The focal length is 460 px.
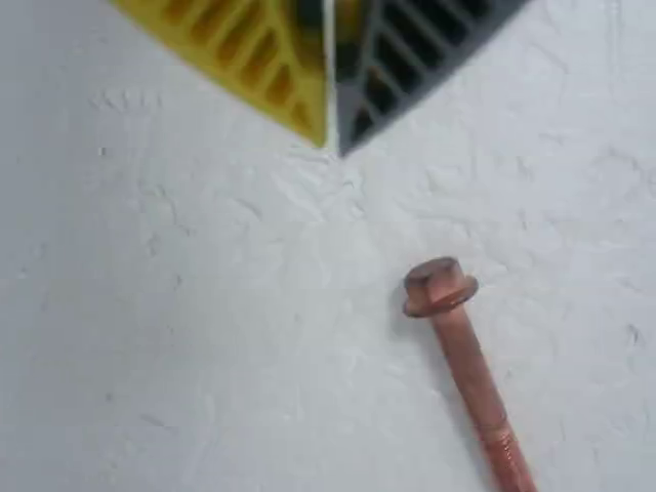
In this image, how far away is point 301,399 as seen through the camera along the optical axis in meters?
0.243

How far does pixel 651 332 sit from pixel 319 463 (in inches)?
7.25

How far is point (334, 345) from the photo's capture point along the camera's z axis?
0.813 ft

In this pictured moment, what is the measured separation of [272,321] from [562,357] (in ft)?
0.497

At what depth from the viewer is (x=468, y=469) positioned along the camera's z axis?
0.760ft

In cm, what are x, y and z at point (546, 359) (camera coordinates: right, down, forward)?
(11.8, 6.1, 24.1)

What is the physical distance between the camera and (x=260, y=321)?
25.2 centimetres

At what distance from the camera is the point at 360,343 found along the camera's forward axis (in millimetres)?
248

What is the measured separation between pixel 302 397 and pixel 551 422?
0.126m

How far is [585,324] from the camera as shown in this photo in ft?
0.798

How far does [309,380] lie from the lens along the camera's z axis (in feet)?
0.802

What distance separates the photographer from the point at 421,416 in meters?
0.238

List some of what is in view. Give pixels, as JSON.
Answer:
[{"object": "white sheet", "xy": [154, 306]}]

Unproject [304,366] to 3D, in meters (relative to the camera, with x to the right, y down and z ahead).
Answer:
(-0.006, 0.067, 0.246)

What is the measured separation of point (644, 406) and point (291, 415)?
0.587ft
